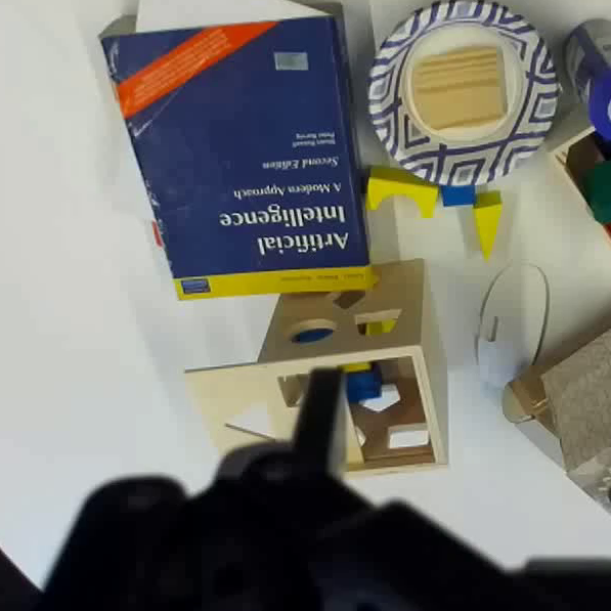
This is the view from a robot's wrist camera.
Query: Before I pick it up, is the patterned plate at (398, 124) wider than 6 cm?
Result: yes
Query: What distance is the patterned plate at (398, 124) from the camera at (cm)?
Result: approx. 63 cm
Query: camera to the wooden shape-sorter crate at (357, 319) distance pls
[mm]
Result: approx. 649 mm
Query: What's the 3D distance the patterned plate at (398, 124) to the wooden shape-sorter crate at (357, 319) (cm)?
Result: approx. 17 cm
